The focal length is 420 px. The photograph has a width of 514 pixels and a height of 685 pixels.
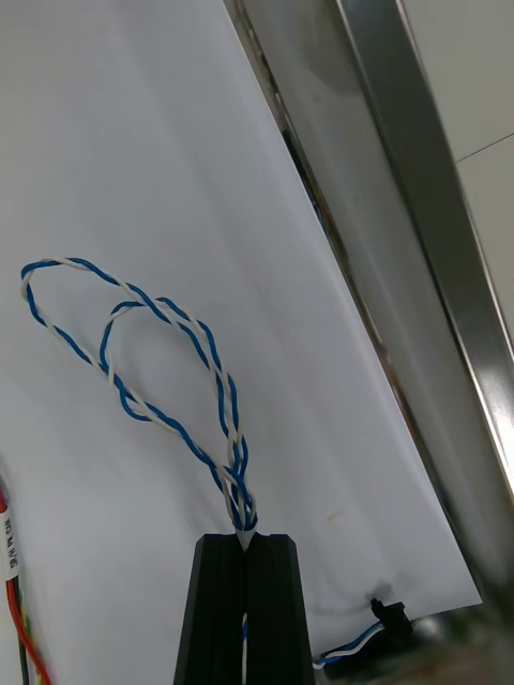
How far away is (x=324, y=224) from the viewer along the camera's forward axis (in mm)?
112

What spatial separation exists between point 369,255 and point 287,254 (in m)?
0.022

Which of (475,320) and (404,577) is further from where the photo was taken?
(404,577)

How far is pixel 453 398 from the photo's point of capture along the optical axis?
107 millimetres

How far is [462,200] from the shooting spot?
0.273ft

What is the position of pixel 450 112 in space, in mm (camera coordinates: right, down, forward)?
(53, -60, 109)

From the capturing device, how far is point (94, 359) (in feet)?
0.392

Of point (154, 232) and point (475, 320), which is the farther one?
point (154, 232)

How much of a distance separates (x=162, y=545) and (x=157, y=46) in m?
0.142

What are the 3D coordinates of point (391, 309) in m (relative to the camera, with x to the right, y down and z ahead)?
(0.039, -0.009, 0.114)

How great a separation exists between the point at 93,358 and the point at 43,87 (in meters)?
0.069

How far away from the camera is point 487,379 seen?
0.312ft

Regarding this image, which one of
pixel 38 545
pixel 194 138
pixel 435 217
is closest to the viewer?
pixel 435 217

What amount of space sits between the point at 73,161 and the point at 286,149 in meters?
0.054

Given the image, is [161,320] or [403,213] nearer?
[403,213]

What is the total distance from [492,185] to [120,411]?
12.2cm

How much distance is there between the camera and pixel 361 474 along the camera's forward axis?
13.3cm

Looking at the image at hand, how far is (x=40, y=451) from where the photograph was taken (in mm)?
126

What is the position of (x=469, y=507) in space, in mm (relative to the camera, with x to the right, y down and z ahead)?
(68, 51, 128)

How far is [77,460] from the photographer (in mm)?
128

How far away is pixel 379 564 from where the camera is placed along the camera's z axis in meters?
0.143

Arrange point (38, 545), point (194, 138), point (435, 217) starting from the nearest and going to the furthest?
point (435, 217) → point (194, 138) → point (38, 545)

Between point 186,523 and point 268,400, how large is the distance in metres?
0.050
